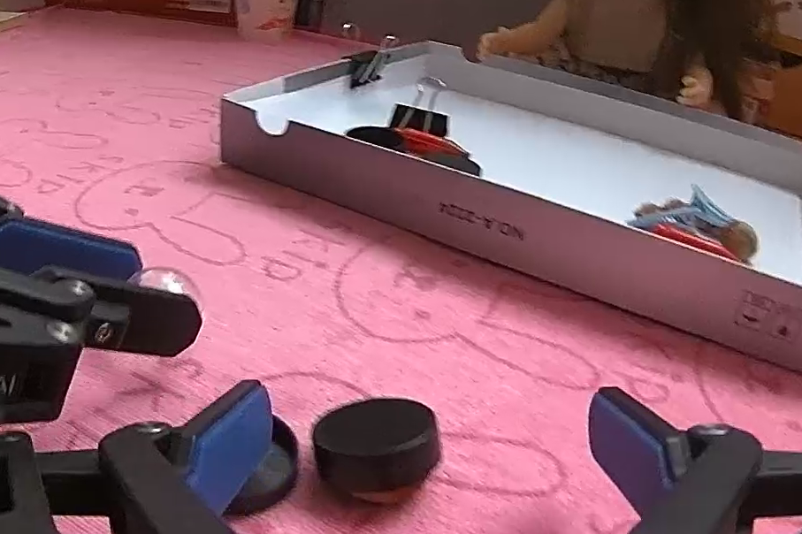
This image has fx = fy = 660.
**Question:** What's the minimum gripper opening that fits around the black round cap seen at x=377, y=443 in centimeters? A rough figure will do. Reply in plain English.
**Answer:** 3 centimeters

